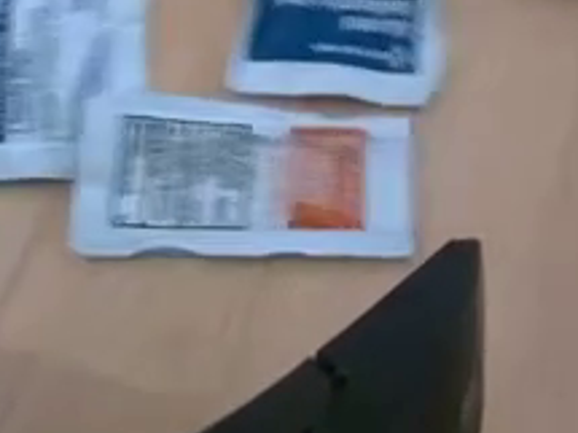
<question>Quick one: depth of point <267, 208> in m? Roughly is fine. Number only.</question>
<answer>0.18</answer>
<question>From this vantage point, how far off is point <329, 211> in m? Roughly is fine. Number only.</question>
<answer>0.18</answer>
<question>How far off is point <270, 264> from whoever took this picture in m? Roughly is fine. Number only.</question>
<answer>0.18</answer>
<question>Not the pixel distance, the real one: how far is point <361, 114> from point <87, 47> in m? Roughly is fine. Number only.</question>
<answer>0.06</answer>
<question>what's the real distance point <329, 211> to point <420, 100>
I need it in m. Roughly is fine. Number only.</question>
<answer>0.03</answer>
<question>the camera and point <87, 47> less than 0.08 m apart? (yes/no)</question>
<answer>No</answer>
